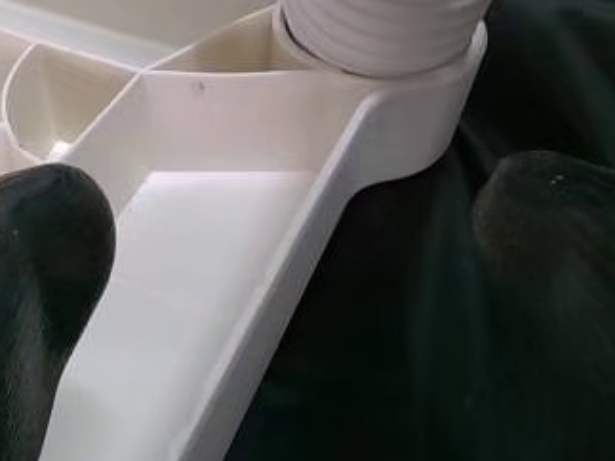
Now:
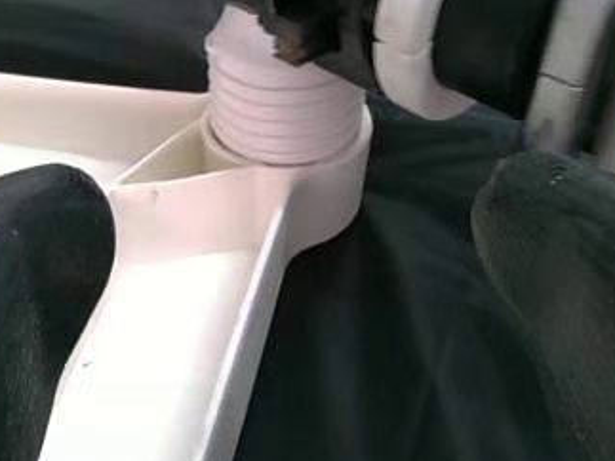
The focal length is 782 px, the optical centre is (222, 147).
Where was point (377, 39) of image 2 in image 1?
moved
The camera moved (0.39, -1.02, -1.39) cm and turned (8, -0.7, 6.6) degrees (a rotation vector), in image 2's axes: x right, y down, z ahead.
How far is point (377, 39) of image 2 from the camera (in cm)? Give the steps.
Same point in image 1: it moved, so can't triangulate
Estimated depth ≈ 16.7 cm
